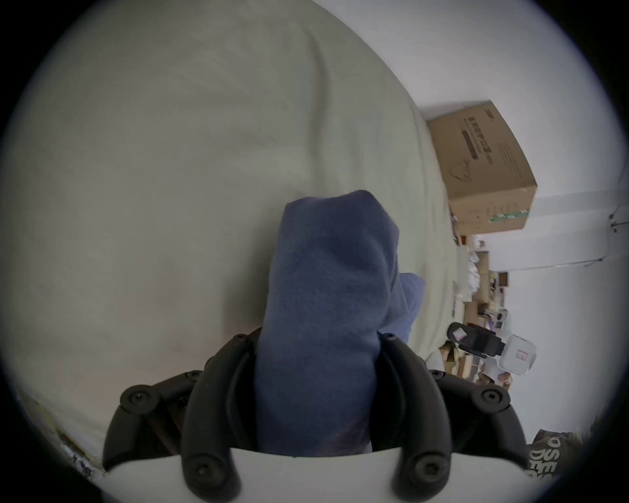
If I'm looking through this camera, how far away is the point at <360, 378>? 6.8 cm
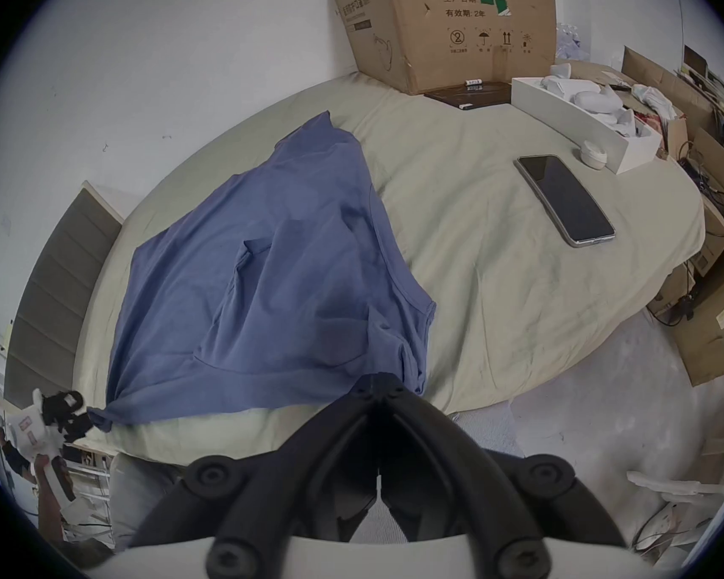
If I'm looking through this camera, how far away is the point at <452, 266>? 21.4 cm
